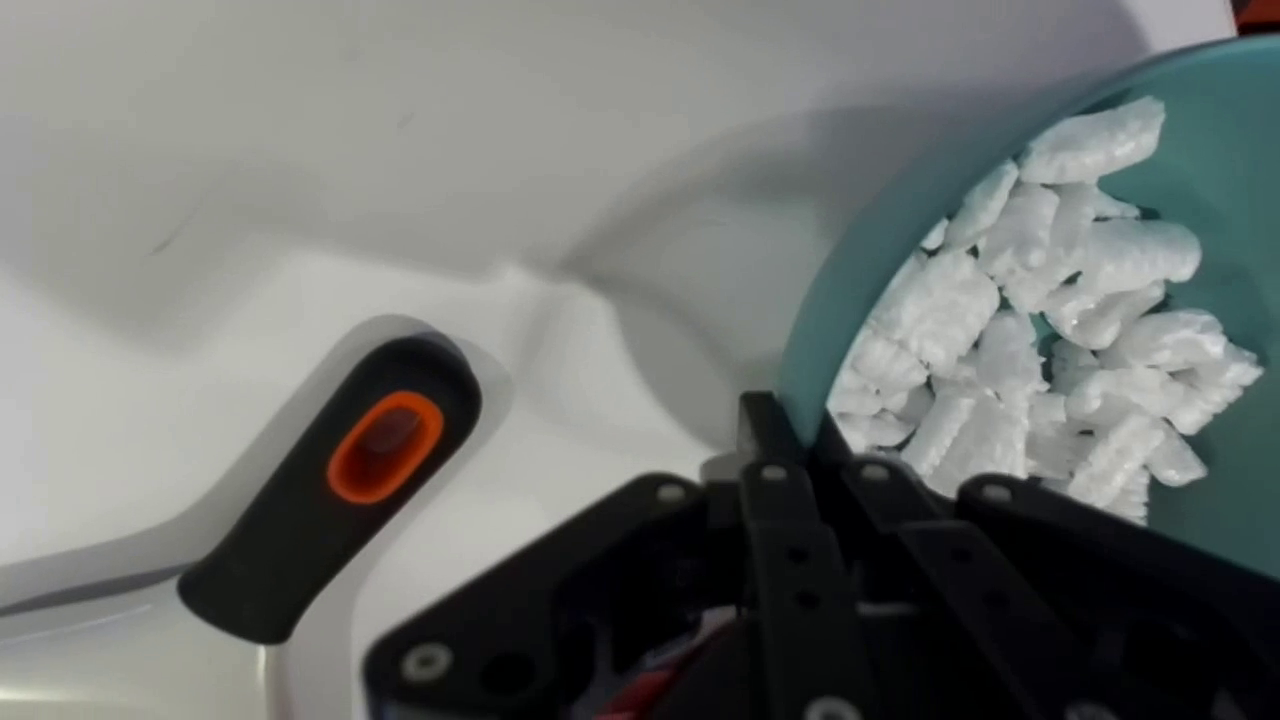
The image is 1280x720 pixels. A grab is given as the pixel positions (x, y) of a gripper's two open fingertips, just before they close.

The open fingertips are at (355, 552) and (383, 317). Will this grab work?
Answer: No

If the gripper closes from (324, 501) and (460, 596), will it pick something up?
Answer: No

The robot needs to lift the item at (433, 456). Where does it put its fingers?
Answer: [[258, 417], [424, 516]]

